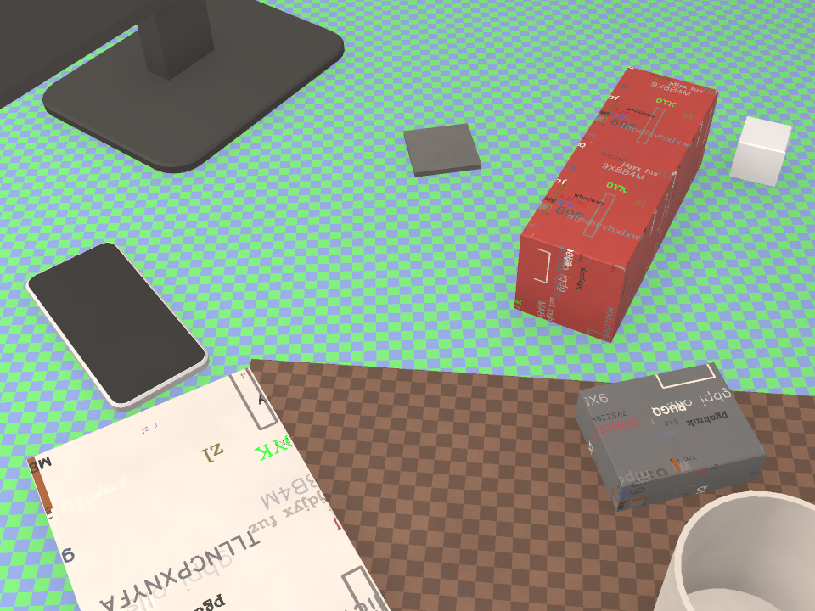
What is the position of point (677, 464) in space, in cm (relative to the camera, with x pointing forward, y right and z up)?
(57.4, 15.0, -8.8)

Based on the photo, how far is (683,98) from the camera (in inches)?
28.92

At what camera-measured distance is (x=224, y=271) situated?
72.3cm

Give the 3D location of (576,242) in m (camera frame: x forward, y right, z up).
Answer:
(0.637, 0.105, 0.039)

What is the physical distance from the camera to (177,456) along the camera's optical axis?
0.600 m

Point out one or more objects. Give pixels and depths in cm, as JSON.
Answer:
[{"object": "box", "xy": [614, 204], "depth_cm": 66.1}, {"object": "tile", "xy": [441, 150], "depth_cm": 80.2}]

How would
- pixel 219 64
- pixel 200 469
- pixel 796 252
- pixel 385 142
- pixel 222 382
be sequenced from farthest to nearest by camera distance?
1. pixel 219 64
2. pixel 385 142
3. pixel 796 252
4. pixel 222 382
5. pixel 200 469

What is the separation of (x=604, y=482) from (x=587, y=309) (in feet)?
0.388

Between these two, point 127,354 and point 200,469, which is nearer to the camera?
point 200,469

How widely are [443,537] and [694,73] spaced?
0.494 meters

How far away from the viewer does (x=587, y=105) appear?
846 millimetres

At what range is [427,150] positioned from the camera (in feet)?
2.633

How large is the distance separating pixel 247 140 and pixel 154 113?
0.081 meters

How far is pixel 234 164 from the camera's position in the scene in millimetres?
802

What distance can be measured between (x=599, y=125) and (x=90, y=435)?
39.3 centimetres

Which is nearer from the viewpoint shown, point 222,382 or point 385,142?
point 222,382

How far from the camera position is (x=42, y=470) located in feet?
1.951

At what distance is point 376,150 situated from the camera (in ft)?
2.660
